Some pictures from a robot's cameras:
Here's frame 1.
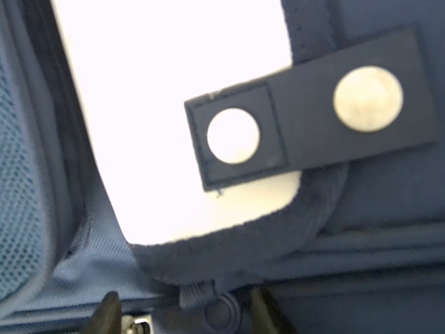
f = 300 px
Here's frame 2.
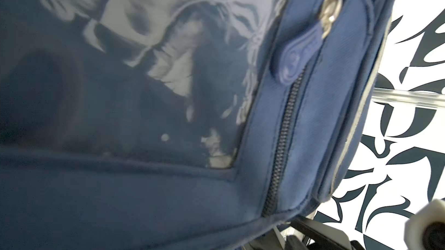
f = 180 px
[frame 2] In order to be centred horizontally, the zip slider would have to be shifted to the left.
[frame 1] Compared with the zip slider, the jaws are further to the right in the image.
